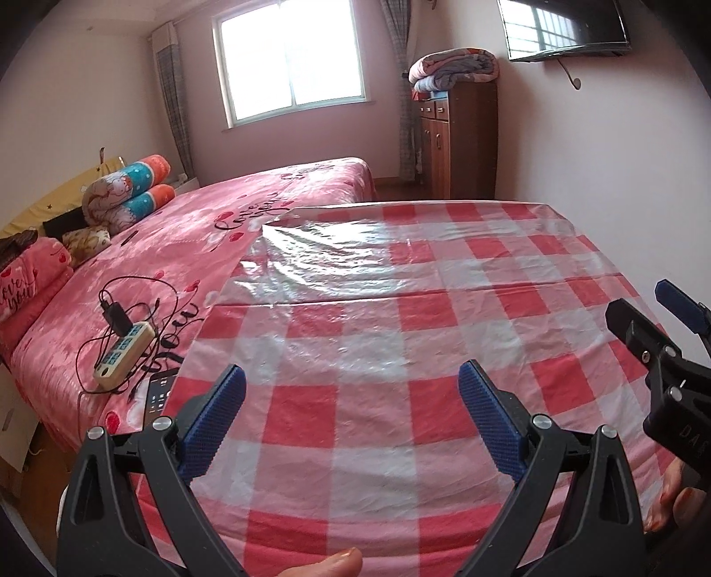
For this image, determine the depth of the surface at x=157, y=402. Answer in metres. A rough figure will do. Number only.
0.30
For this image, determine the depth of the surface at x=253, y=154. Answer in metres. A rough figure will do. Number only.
2.39
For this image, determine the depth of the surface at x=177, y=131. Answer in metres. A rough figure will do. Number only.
2.07
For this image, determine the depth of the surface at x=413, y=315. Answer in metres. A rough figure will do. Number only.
0.27
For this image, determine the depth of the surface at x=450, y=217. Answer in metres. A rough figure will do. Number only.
0.42
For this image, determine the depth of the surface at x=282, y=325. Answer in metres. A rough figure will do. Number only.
0.28
